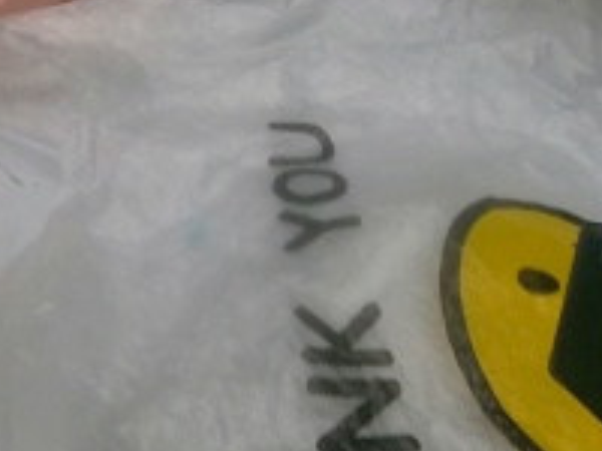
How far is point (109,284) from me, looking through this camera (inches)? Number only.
8.5

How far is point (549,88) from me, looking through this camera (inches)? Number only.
12.5

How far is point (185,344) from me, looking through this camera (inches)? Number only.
8.0

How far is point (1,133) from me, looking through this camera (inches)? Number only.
10.7

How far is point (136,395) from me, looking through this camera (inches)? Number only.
7.4

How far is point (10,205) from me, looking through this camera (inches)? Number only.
9.5

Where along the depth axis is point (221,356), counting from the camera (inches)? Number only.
7.9

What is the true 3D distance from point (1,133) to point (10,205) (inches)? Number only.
1.9

